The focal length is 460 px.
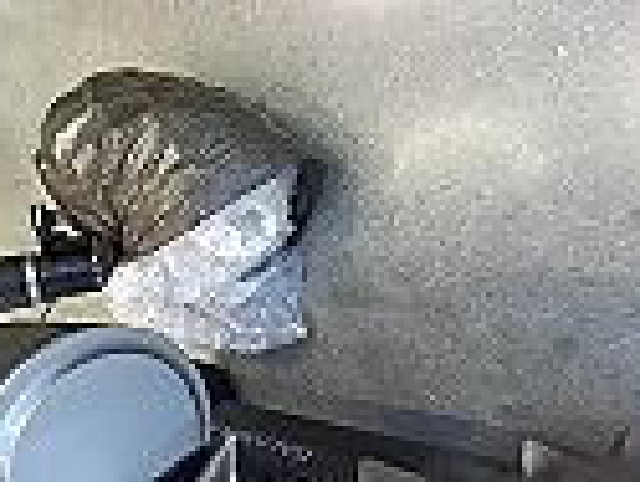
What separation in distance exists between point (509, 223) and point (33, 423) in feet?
1.180

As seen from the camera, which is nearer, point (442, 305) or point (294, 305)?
point (442, 305)

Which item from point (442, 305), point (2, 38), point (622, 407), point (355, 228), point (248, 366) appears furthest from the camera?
point (2, 38)

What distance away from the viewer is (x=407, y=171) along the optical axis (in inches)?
17.56

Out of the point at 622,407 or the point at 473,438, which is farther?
the point at 473,438

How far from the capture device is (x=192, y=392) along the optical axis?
30.3 cm

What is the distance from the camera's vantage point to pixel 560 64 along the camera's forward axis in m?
0.347

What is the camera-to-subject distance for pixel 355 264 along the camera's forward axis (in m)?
0.506

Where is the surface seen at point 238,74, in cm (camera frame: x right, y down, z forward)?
(-10.1, -20.6, 57.2)

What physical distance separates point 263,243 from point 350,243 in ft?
0.331

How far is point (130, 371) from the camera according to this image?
0.267m

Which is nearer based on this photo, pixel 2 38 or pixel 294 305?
pixel 294 305

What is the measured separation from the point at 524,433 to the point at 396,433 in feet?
0.471

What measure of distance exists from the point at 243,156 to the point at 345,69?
0.142 metres

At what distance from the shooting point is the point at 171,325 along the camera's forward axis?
504mm

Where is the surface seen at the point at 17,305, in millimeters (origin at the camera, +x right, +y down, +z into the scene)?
(-343, 73, 525)

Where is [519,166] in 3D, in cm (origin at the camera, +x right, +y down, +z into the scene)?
(16.4, -6.1, 37.9)

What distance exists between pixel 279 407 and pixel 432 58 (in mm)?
481

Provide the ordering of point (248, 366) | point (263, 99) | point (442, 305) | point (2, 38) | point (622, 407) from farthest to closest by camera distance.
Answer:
point (2, 38) → point (248, 366) → point (263, 99) → point (442, 305) → point (622, 407)

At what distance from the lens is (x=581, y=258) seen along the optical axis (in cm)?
36.2

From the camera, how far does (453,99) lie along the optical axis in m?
0.406

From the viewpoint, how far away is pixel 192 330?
50.7cm

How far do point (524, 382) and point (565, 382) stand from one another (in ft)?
0.112
